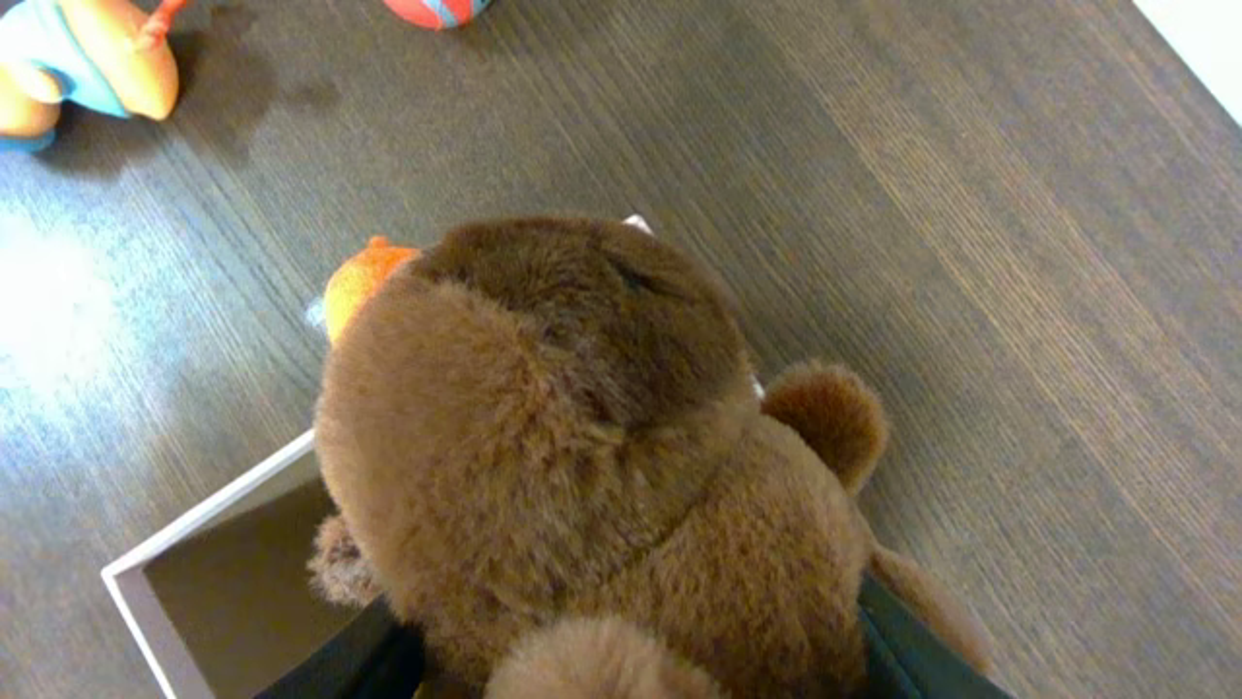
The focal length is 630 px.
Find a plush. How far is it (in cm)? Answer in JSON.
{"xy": [602, 523], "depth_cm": 6.6}
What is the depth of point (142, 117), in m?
0.306
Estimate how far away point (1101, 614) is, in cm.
26.7
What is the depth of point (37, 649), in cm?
27.9
